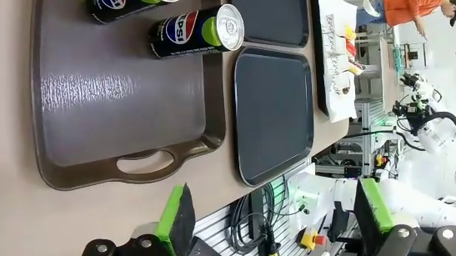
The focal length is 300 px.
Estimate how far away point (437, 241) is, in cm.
8.3
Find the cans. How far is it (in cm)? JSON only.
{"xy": [197, 31], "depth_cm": 31.5}
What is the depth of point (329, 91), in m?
0.835
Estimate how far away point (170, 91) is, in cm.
39.7
